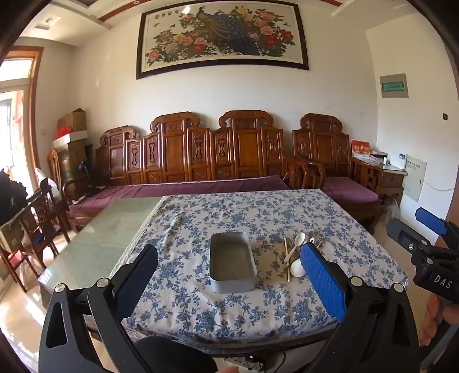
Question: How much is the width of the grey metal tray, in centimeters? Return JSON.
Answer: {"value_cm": 13.7}

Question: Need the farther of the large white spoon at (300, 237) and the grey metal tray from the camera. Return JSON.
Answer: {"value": "large white spoon"}

